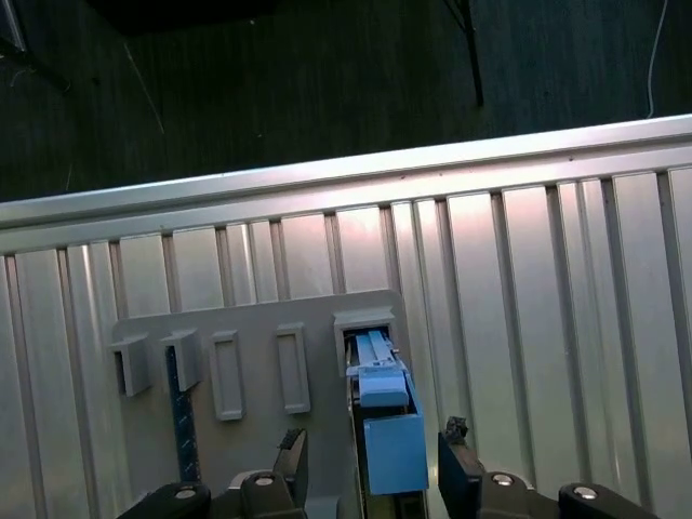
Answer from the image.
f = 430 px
[request] please estimate depth for pixel 590,427
(in cm) Reply in plain English.
[reply] Pixel 590,427 lies at roughly 30.3cm from the camera.
[request] please estimate depth for pixel 361,115
(in cm) Reply in plain English.
[reply] Pixel 361,115 lies at roughly 112.3cm from the camera.
[request] please estimate depth for pixel 335,74
(in cm) Reply in plain English.
[reply] Pixel 335,74 lies at roughly 112.5cm from the camera.
